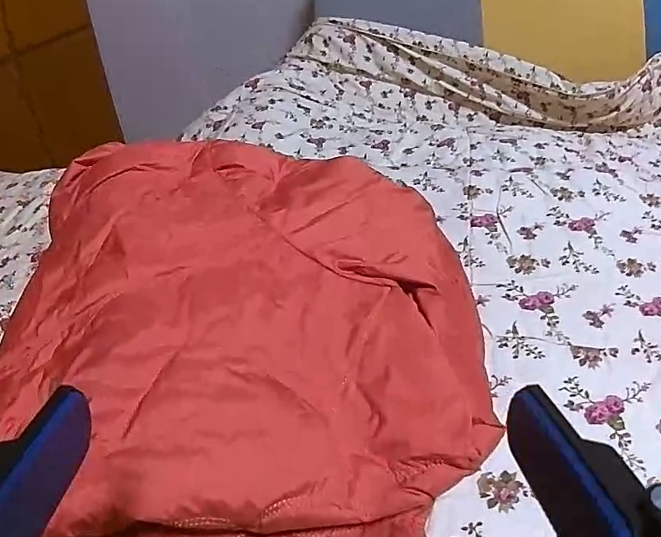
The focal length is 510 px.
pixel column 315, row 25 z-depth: 1.066 m
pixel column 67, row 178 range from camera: 0.391 m
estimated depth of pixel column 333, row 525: 0.193 m
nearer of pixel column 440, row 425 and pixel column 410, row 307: pixel column 440, row 425
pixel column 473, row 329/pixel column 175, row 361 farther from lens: pixel column 473, row 329
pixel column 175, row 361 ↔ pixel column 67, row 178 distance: 0.265 m
